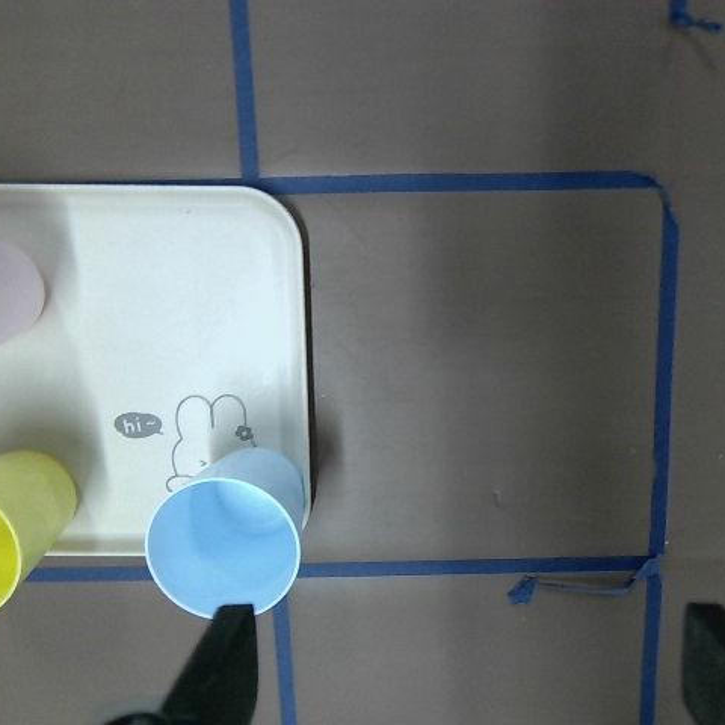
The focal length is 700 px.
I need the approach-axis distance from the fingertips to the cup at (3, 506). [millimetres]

About 179 mm, forward only.

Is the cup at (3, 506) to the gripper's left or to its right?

left

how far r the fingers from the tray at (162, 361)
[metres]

Estimated at 0.308 m.

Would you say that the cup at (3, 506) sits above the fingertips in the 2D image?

Yes.

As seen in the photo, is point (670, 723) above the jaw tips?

No.

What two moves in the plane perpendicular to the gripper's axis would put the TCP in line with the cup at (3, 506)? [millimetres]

The gripper should go 219 mm to the left and 32 mm down.

